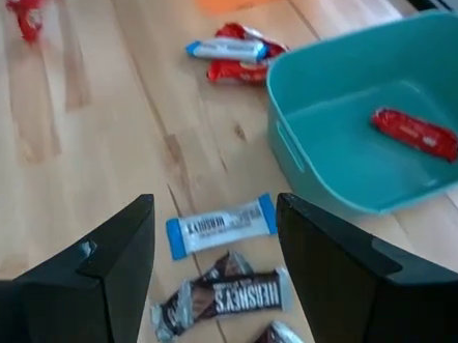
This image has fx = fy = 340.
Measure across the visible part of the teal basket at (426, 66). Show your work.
Actual span: about 15.3 cm
Edge pixels: (376, 27), (424, 197)
Span in the image = sqrt((424 - 376)^2 + (197 - 27)^2) = 177 px
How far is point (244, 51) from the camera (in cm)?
35.0
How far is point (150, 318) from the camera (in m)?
0.26
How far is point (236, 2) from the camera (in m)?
0.41
